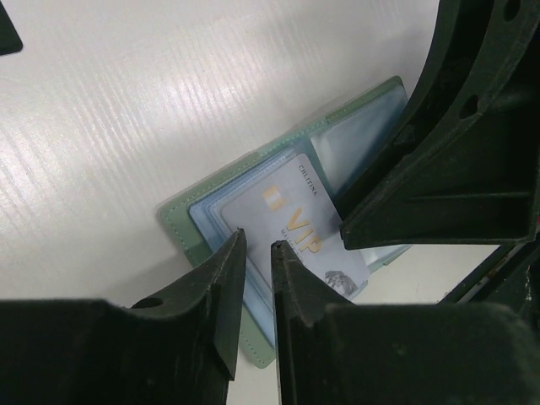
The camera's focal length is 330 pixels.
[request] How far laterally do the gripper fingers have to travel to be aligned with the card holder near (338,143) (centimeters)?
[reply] 4.5 centimeters to the right.
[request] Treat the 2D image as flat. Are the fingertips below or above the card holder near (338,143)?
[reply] Below.
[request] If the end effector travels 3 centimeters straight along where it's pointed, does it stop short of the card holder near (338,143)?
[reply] Yep.
